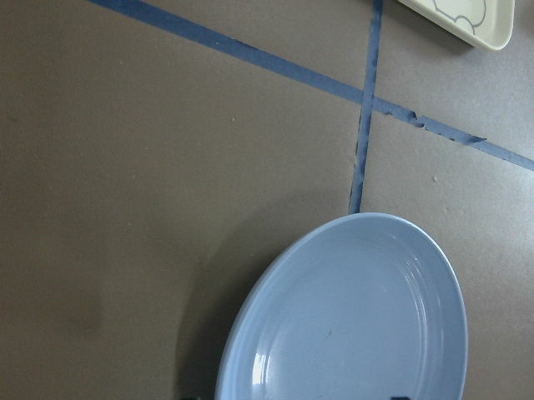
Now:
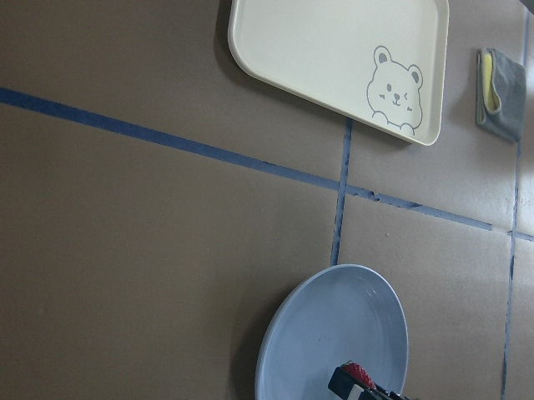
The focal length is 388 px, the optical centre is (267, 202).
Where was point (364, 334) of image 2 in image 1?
[400, 324]
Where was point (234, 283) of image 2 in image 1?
[184, 237]
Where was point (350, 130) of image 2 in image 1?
[379, 13]
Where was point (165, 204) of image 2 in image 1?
[47, 90]
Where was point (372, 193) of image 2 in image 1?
[413, 115]
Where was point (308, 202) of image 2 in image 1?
[312, 117]
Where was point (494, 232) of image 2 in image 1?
out of view
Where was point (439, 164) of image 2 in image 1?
[508, 85]
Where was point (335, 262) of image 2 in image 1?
[356, 215]
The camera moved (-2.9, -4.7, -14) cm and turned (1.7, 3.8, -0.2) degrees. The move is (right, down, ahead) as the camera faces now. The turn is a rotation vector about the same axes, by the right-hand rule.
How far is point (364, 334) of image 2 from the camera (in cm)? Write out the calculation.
Match in image 1: (400, 324)
Lens distortion: small
Corrected for the turn = (400, 324) rotated by (-1.7, -3.8, 0.2) degrees = (373, 335)
Disparity in x = 373 - 364 = 9 px, too small to triangulate
Estimated depth ≈ 42.7 cm
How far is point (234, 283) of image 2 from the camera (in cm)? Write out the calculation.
Match in image 1: (184, 237)
Lens distortion: small
Corrected for the turn = (184, 237) rotated by (-1.7, -3.8, 0.2) degrees = (156, 249)
Disparity in x = 156 - 234 = -78 px
Pixels from centre = 156 - 267 = -111 px
Depth = (focal length * move right - pixels from centre * move ahead) / disparity = (388 * (-2.9) - (-111) * (-14)) / (-78) = (-1125.2 - 1554) / (-78) = -2679.2 / (-78) = 34.3 cm
